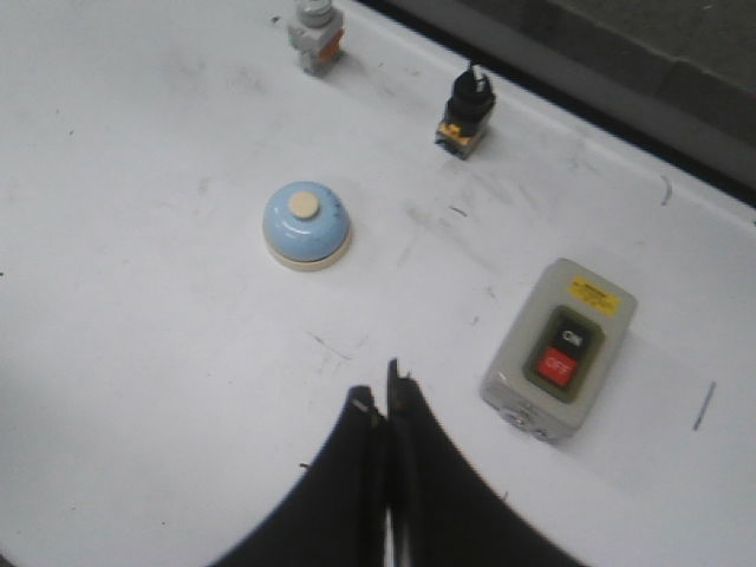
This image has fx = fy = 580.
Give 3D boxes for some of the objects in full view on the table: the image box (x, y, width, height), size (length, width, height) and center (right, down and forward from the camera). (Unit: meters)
- gray switch box: [481, 259, 156, 183], [0.099, 0.059, 0.054], [0.109, 0.043, 0.370] m
- blue round push button: [263, 181, 88, 90], [0.056, 0.053, 0.042], [-0.049, -0.037, 0.398] m

